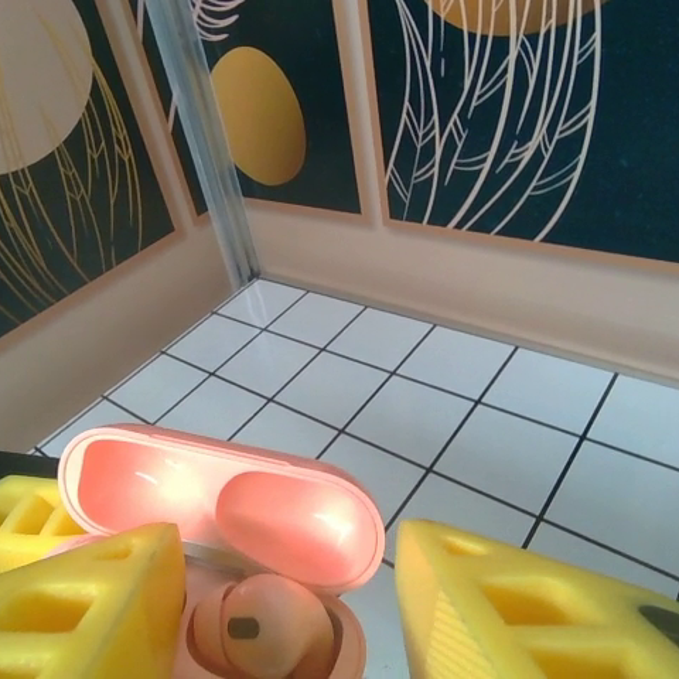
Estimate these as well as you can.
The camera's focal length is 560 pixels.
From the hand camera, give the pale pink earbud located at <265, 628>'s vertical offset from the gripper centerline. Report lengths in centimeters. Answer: 0.3 down
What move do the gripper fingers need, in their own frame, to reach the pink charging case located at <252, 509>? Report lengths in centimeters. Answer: 0.6 left / 0.3 up / 0.6 forward
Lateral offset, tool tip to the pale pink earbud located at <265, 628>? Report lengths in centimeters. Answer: 0.4 left
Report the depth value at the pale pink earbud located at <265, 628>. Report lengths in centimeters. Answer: 8.4
